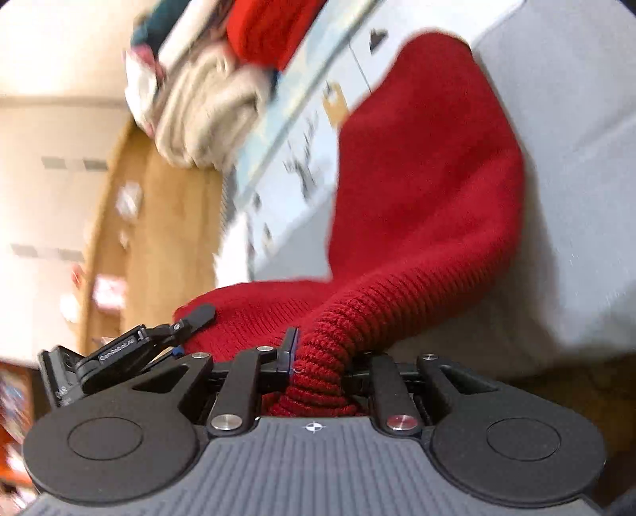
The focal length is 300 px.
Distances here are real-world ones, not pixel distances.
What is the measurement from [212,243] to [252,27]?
0.908 metres

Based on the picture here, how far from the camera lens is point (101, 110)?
1.201 meters

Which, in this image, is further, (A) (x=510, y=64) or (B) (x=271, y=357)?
(A) (x=510, y=64)

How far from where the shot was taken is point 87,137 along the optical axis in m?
1.132

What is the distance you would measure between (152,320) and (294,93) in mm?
988

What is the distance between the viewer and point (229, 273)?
1.037 metres

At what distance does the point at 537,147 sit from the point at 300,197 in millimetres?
553

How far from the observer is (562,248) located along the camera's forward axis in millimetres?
210

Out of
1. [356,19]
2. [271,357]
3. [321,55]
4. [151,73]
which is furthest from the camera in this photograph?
[151,73]

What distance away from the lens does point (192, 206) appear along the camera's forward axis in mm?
1270

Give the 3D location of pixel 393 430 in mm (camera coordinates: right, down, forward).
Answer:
(16, 35, 56)

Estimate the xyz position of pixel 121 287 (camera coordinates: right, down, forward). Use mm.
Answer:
(-809, 78, 1018)

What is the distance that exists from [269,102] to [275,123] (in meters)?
0.148

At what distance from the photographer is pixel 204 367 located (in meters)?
0.083

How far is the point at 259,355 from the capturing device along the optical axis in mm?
94

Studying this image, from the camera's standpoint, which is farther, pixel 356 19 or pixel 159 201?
pixel 159 201

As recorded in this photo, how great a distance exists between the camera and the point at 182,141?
3.807 feet
